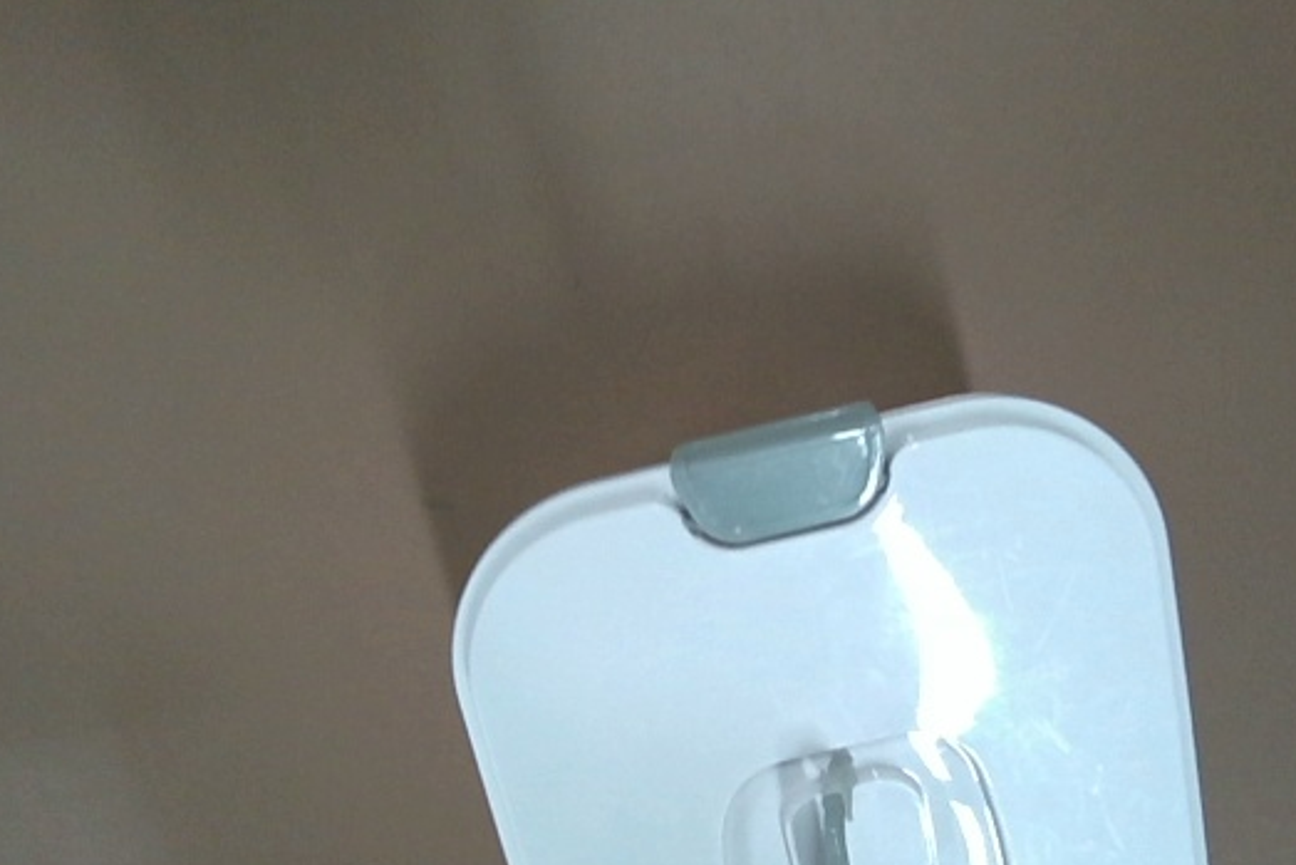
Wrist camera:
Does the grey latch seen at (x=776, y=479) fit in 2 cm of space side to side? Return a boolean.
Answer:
false
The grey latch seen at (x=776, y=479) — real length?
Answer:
6.3 cm
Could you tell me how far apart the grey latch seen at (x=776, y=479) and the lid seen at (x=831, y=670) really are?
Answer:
6.6 cm
